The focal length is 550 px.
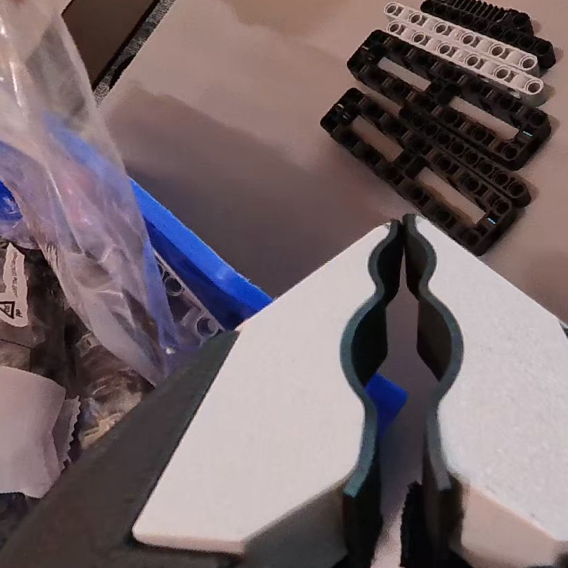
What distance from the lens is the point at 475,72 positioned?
21.6 cm

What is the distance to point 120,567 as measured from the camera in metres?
0.066

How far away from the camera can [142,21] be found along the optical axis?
39.0 centimetres

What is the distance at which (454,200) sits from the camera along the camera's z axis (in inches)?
8.30

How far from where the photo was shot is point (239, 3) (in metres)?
0.335

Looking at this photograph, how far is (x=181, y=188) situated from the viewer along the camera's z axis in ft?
1.006
